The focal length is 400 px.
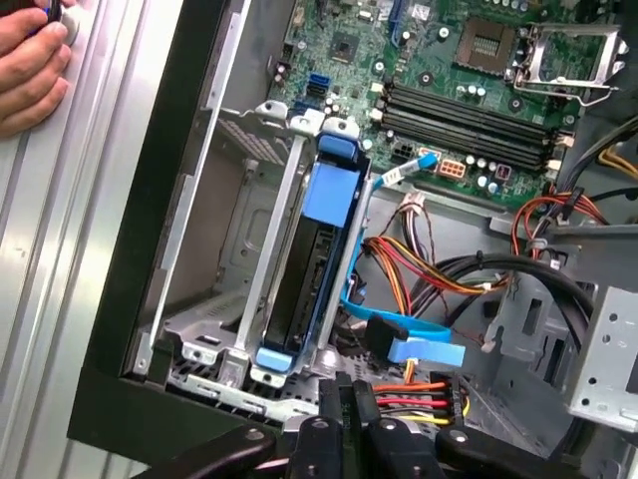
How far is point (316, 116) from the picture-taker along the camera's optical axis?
0.274 meters

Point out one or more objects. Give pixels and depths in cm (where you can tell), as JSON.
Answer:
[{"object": "blue cable", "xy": [419, 349]}, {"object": "disk", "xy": [304, 285], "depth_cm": 19.5}]

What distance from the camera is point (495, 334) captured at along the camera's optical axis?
0.963 feet

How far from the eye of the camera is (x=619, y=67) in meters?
0.290

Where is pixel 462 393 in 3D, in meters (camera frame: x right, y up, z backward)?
(0.061, -0.064, -0.168)

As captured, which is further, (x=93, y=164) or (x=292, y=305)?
(x=93, y=164)

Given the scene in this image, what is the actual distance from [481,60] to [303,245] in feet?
0.801

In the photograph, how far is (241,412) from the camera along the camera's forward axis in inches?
7.22

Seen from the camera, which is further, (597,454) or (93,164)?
(93,164)

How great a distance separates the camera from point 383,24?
0.329 m

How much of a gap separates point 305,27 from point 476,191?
0.653 feet

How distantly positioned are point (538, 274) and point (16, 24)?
43.9 centimetres

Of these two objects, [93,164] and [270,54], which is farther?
[93,164]

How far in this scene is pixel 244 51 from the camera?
26.3 centimetres

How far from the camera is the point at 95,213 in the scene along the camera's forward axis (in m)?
0.365

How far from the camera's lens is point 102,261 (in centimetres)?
36.5

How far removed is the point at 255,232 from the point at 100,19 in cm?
24.5

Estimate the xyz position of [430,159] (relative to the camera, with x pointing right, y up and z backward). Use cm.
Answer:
(7.9, 6.1, -27.9)
